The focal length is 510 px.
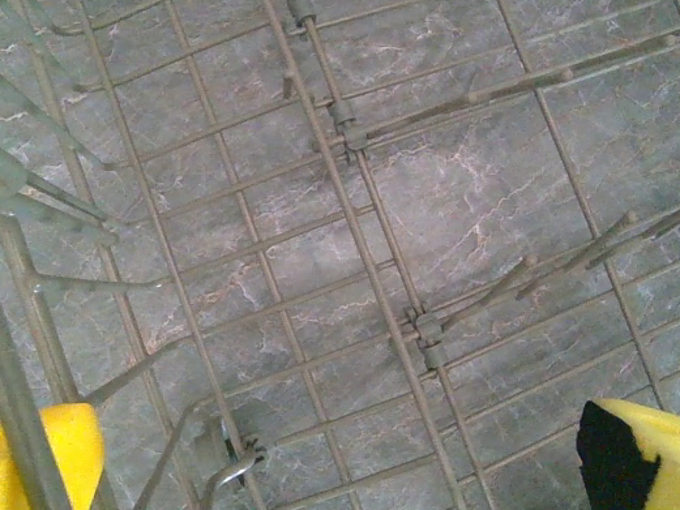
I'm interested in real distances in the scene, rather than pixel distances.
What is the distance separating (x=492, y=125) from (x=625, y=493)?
0.848ft

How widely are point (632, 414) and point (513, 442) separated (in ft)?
0.75

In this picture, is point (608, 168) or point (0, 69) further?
point (608, 168)

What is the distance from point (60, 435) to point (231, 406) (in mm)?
195

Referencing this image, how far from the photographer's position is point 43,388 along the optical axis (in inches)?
10.02

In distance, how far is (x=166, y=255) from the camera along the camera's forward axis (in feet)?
0.85

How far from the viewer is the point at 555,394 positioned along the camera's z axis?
29.9cm

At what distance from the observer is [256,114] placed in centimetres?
28.4

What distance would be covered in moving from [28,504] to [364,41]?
0.28m

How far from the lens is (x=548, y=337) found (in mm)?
301

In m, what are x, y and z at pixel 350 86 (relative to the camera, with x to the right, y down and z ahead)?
(0.006, -0.098, 0.294)

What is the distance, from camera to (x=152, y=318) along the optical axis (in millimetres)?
266

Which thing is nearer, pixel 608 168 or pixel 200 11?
pixel 200 11

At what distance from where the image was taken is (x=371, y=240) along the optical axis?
28.9 centimetres

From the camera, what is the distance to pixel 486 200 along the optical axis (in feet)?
0.99

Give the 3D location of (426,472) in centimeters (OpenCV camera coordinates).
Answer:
(4.7, 11.8, 28.2)

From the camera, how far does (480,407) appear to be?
291 mm

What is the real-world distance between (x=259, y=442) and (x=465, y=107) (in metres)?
0.22

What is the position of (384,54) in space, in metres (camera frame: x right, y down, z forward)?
(0.026, -0.119, 0.299)

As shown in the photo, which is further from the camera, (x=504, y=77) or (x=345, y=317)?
(x=504, y=77)

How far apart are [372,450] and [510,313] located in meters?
0.11
